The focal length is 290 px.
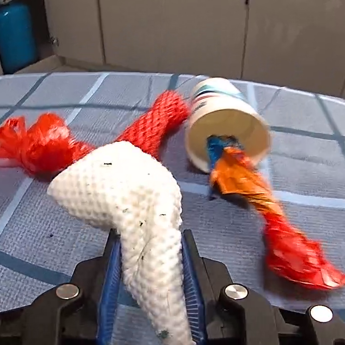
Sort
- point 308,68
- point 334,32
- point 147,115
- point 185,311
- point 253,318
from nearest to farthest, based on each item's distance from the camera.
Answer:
1. point 253,318
2. point 185,311
3. point 147,115
4. point 334,32
5. point 308,68

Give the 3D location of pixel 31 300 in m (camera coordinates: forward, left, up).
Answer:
(0.157, 0.090, -0.084)

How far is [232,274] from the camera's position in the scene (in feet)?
0.59

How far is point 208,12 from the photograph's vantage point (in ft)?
3.40

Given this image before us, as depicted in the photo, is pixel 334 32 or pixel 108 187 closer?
pixel 108 187

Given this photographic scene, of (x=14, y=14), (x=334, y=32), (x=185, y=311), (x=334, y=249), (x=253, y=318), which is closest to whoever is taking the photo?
(x=253, y=318)

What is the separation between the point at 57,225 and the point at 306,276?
17.6 cm

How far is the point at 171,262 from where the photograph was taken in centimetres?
10.2

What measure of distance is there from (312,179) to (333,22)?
0.87 metres

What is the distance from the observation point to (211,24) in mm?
1065

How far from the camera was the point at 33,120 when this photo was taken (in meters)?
0.31

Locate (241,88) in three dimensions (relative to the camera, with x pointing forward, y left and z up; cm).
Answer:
(36.8, -9.3, 11.2)

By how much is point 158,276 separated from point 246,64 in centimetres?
114.8

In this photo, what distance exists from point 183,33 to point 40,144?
1.13m

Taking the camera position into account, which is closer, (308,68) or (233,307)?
(233,307)

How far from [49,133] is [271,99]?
27.5 cm

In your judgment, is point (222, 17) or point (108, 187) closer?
point (108, 187)

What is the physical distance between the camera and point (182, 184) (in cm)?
24.2

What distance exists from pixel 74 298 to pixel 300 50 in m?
1.11

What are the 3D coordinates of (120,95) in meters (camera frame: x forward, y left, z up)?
(0.345, 0.064, 0.096)

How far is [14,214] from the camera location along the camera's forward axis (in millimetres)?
209

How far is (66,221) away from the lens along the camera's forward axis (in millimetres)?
208

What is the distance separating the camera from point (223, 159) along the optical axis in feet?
0.75
